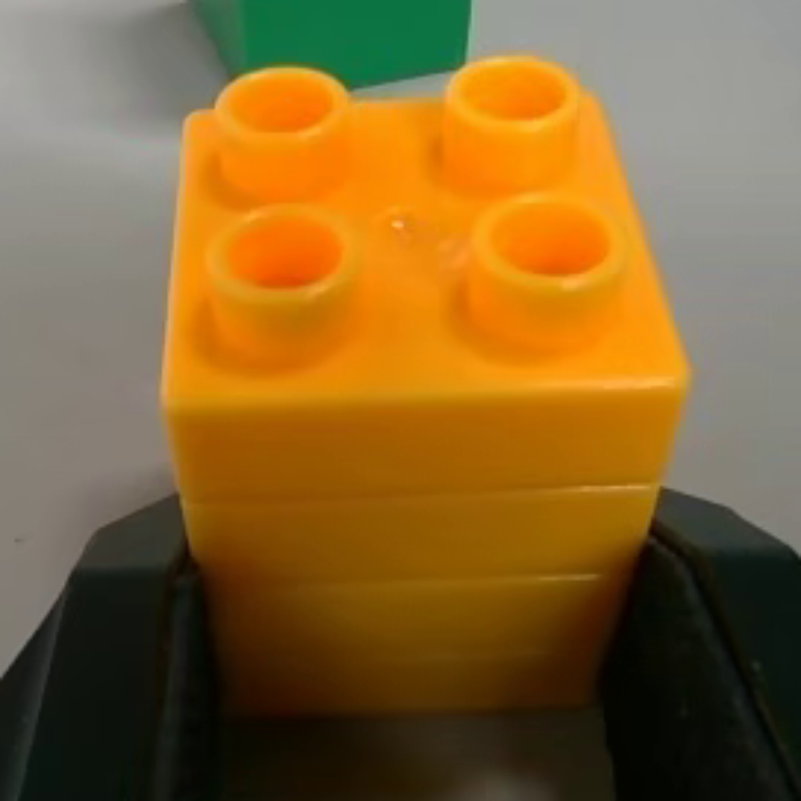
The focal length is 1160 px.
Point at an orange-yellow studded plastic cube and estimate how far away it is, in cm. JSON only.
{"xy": [419, 381], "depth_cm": 7.3}
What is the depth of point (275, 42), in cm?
14.6
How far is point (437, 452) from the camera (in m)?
0.076
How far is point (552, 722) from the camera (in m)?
0.088
